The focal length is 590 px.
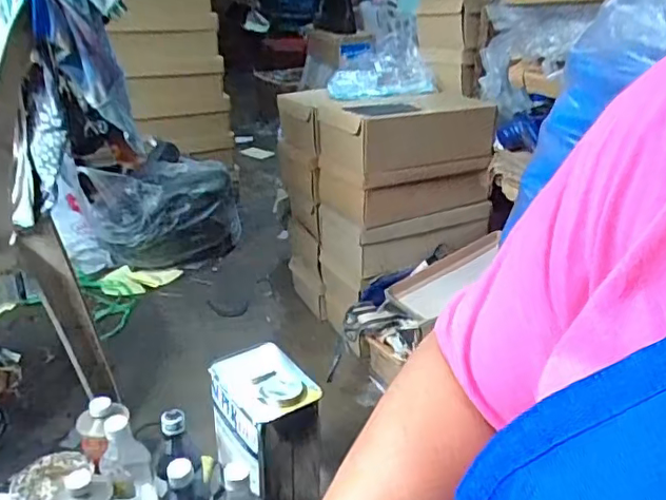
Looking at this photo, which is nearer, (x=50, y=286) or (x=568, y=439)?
(x=568, y=439)

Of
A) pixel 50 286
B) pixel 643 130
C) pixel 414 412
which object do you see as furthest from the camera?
pixel 50 286

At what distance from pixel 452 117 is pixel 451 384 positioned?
90.0 centimetres

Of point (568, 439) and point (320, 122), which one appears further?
point (320, 122)

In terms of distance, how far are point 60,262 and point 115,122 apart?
25.2 centimetres

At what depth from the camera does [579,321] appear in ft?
0.693

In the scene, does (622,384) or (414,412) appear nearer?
(622,384)

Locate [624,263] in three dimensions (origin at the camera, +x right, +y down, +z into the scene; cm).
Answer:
(9.8, 0.4, 19.4)

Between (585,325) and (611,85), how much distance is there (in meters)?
0.599

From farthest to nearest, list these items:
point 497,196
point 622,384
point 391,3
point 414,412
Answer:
point 391,3 > point 497,196 > point 414,412 > point 622,384

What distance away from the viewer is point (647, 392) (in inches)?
6.18

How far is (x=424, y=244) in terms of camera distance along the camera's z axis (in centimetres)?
117.8

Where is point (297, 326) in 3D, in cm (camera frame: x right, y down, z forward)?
(-8.5, 18.5, 143.5)

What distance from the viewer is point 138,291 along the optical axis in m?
1.473

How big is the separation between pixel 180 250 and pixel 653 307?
58.05 inches

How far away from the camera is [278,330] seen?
1.419m

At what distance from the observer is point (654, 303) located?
18.8 cm

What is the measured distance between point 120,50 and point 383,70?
74.7 centimetres

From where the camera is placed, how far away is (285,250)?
1.797 m

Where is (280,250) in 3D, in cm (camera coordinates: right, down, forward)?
(-15.6, 0.2, 179.0)

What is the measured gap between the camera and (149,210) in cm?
150.2

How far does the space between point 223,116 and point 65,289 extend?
1.071 m

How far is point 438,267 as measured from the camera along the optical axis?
1.184 m
